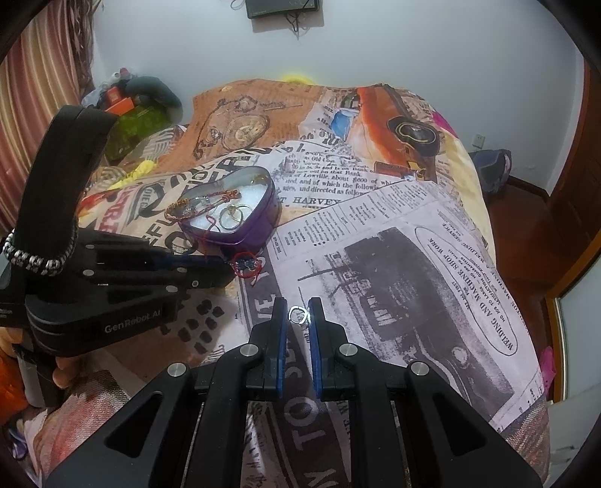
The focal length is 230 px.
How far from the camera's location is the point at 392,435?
0.133 feet

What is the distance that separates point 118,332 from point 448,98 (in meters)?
1.597

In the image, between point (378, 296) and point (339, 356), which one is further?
point (378, 296)

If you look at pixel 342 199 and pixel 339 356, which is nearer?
pixel 339 356

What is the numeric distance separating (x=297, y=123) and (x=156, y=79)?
1464 mm

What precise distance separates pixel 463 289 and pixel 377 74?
4.458 feet

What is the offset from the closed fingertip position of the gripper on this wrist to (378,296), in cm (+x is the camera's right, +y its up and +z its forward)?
(5.6, 0.4, 1.7)

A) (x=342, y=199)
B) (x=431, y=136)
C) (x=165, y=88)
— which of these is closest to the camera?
(x=342, y=199)

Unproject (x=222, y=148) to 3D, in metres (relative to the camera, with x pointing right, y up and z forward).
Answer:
(-0.170, 0.245, 0.511)

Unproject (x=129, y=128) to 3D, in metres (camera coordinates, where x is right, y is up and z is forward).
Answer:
(-1.091, 0.797, 1.107)

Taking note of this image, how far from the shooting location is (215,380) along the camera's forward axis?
0.062 m

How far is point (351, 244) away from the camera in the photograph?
18.4cm

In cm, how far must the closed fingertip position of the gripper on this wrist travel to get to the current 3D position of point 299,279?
3.9

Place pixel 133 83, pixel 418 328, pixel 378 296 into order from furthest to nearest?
pixel 133 83 → pixel 378 296 → pixel 418 328

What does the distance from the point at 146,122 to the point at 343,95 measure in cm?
139.4

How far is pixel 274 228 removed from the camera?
211 millimetres

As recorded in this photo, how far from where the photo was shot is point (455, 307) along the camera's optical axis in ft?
0.416

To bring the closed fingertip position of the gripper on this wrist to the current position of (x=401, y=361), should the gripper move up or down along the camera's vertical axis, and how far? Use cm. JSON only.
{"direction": "down", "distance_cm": 3.0}

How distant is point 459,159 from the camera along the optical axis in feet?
1.380

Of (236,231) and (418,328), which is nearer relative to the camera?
(418,328)

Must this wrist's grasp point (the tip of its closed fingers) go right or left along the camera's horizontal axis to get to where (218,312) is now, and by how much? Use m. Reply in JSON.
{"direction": "left", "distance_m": 0.054}

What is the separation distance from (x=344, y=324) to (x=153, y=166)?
0.718m

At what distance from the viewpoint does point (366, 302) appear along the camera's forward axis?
145 mm

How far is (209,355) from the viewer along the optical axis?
0.132m

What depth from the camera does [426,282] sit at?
145 mm

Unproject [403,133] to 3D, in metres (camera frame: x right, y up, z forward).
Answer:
(0.273, 0.284, 0.476)

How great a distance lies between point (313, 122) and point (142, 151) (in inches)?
37.57
